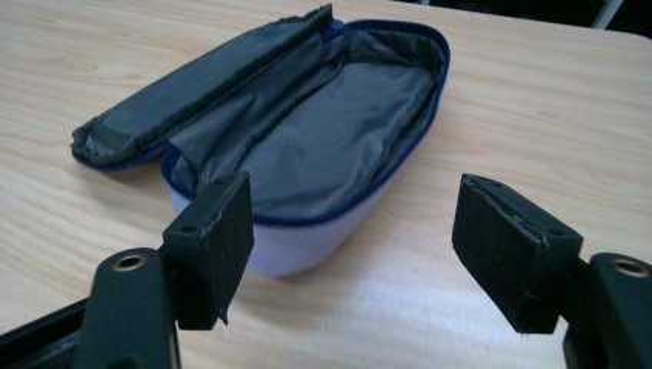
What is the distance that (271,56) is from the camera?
0.813 feet

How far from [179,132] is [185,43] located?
0.597 ft

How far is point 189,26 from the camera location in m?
0.361

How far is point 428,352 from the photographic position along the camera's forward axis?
0.503 ft

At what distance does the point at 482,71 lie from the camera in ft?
0.999

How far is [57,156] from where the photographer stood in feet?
0.775

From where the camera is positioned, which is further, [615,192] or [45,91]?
[45,91]

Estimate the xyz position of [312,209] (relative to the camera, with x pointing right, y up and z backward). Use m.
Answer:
(-0.007, -0.014, -0.197)

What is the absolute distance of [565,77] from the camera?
29.8cm

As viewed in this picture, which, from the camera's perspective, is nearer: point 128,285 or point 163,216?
point 128,285

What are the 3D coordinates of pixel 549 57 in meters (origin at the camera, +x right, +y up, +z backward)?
(0.218, 0.124, -0.320)

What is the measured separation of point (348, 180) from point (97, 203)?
0.521 ft

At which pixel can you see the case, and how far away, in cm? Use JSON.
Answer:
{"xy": [323, 146], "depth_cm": 23.2}

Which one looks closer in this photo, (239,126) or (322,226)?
(322,226)

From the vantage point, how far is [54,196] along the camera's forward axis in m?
0.213

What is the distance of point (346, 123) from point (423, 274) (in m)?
0.122

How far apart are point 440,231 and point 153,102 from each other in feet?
0.652

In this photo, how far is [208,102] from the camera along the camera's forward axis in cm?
21.8
